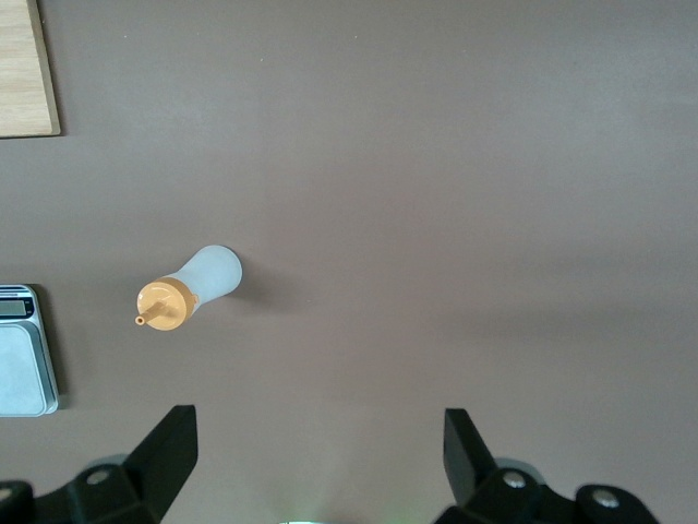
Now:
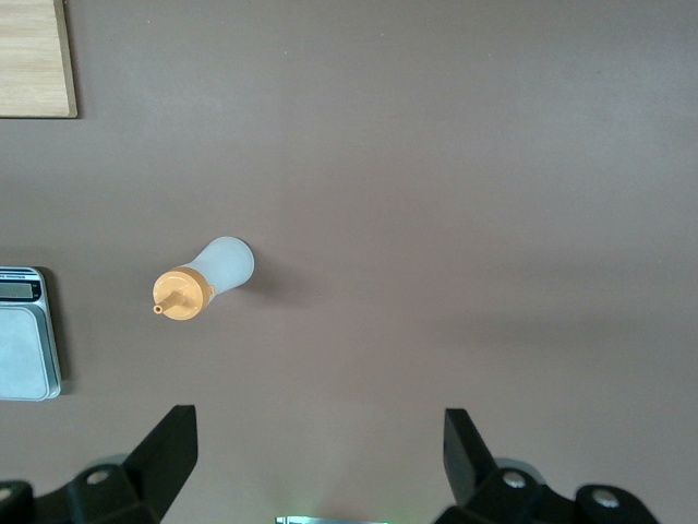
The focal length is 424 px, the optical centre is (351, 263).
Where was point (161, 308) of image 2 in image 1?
[144, 319]
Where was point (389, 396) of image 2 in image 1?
[384, 397]
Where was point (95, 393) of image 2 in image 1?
[93, 406]
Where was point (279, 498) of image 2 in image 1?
[280, 503]
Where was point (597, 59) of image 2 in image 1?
[572, 50]
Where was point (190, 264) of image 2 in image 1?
[174, 274]
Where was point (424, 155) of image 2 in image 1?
[405, 154]
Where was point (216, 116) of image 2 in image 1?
[197, 126]
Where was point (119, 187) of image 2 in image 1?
[105, 201]
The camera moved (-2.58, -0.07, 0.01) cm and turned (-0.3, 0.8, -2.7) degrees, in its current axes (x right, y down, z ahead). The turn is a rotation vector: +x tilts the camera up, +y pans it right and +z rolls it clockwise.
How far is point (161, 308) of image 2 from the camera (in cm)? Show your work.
In image 1: (144, 319)
Lens distortion: small
Corrected for the turn = (144, 319) rotated by (0.3, -0.8, 2.7) degrees = (134, 307)
Disparity in x = 134 - 161 = -27 px
Pixels from centre = 134 - 351 = -217 px
Depth = (focal length · move right - pixels from centre · move ahead) / disparity = (424 · (-2.58) - (-217) · 0.01) / (-27) = (-1093.92 - (-2.17)) / (-27) = -1091.75 / (-27) = 40.4 cm
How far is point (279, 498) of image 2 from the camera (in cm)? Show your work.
In image 1: (280, 503)
Lens distortion: small
Corrected for the turn = (280, 503) rotated by (0.3, -0.8, 2.7) degrees = (263, 497)
Disparity in x = 263 - 279 = -16 px
Pixels from centre = 263 - 351 = -88 px
Depth = (focal length · move right - pixels from centre · move ahead) / disparity = (424 · (-2.58) - (-88) · 0.01) / (-16) = (-1093.92 - (-0.88)) / (-16) = -1093.04 / (-16) = 68.3 cm
